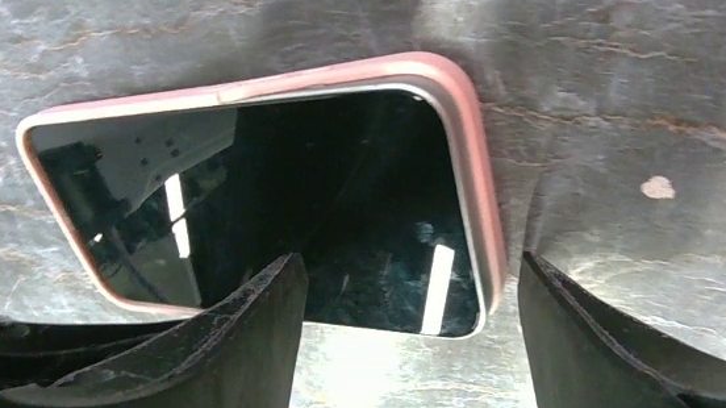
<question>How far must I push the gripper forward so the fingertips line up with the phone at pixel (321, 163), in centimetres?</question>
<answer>1.7 centimetres</answer>
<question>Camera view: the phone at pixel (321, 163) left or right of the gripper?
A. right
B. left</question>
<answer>B.</answer>
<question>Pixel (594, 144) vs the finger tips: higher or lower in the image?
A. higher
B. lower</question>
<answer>A.</answer>
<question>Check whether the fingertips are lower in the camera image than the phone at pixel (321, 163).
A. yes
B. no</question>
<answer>A.</answer>
